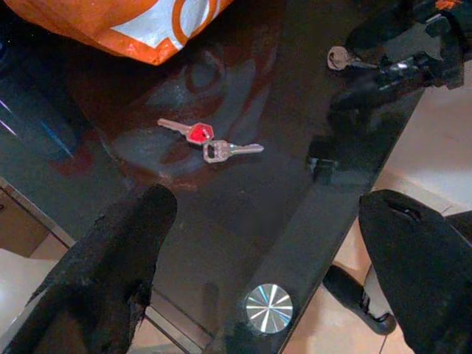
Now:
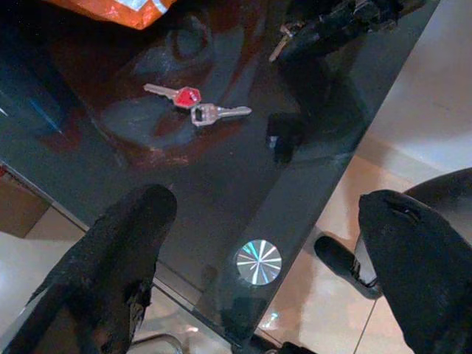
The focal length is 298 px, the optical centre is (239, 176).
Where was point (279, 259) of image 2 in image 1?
[291, 307]
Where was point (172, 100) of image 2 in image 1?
[185, 136]
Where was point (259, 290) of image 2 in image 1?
[269, 338]
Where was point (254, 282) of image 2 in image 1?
[263, 330]
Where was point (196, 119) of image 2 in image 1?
[208, 155]
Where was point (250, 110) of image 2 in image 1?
[262, 147]
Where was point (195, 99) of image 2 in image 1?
[207, 136]
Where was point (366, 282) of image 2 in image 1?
[376, 317]
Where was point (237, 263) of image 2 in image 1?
[247, 308]
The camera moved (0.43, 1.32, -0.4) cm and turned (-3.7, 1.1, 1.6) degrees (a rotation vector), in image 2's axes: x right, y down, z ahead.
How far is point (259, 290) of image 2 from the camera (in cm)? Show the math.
Same point in image 1: (269, 338)
Lens distortion: small
Without the rotation = (269, 338) rotated by (3.7, -1.1, -1.6) degrees = (266, 313)
Parallax in y = 313 - 290 = 23 px
Pixels from centre = 313 - 176 = 137 px
Depth = (focal length * move down - pixels from centre * move ahead) / parallax = (298 * 1.32 - 137 * (-0.4)) / 23 = (393.36 - (-54.8)) / 23 = 448.16 / 23 = 19.5 cm
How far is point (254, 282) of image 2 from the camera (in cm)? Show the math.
Same point in image 1: (263, 330)
Lens distortion: small
Without the rotation = (263, 330) rotated by (3.7, -1.1, -1.6) degrees = (261, 306)
Parallax in y = 306 - 282 = 24 px
Pixels from centre = 306 - 176 = 130 px
Depth = (focal length * move down - pixels from centre * move ahead) / parallax = (298 * 1.32 - 130 * (-0.4)) / 24 = (393.36 - (-52)) / 24 = 445.36 / 24 = 18.6 cm
